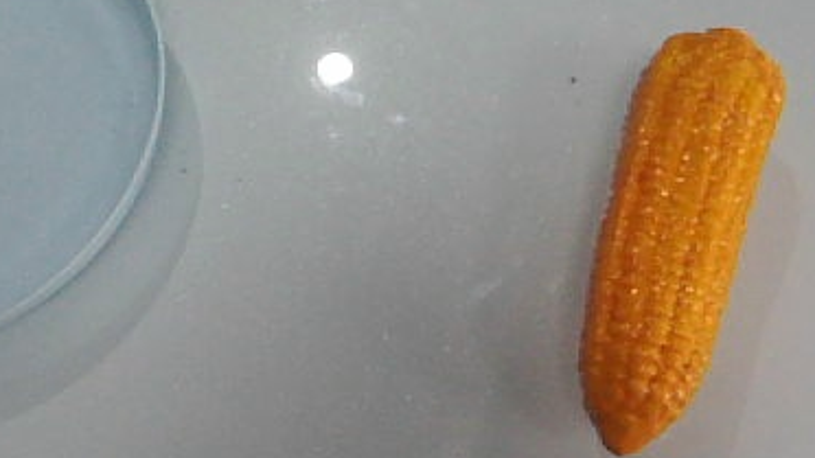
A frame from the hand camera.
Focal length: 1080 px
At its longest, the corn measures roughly 135 millimetres.
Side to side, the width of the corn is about 42 millimetres.
